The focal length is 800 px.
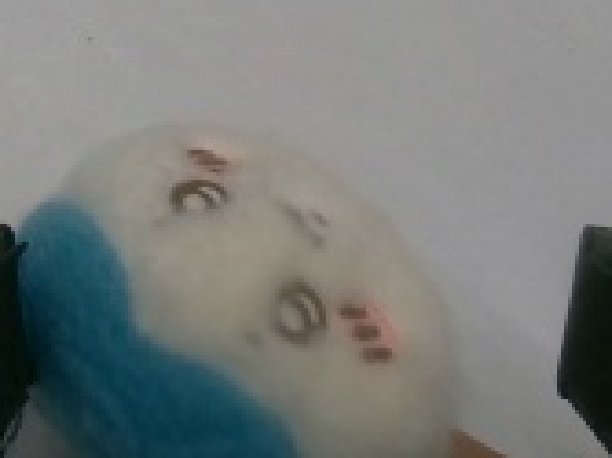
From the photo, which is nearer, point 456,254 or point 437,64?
point 456,254

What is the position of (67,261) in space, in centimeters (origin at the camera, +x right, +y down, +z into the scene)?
(-3.0, 0.4, 9.8)

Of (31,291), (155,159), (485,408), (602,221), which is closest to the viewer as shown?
(31,291)

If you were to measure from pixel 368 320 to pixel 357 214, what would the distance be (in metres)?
0.017

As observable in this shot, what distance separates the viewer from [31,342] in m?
0.087

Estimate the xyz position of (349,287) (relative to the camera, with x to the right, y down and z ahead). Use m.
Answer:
(0.005, 0.008, 0.104)

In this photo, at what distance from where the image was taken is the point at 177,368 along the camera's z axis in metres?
0.093

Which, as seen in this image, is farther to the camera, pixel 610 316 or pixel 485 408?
pixel 485 408

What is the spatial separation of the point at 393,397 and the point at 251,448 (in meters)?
0.019

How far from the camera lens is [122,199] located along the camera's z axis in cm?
10.5

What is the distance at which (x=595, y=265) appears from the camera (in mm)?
94

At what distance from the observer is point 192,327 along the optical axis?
0.313ft

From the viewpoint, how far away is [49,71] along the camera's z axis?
0.158 metres

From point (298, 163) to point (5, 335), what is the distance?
5.0 centimetres

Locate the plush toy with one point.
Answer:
(262, 346)

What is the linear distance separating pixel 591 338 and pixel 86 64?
0.113m

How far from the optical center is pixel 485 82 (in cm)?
18.4

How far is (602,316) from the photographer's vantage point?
0.093 meters
